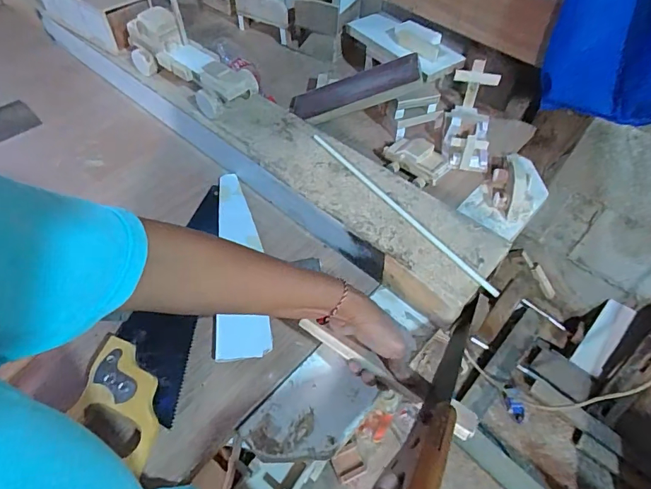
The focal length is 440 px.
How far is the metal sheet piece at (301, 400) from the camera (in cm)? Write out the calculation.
Endpoints: (348, 363), (257, 459)
True size ≈ 14.1 cm
Size in pixels = √((348 - 257)² + (459 - 363)²) = 132 px
Depth = focal length · true size / size in pixels = 440 · 14.1 / 132 = 47.0 cm
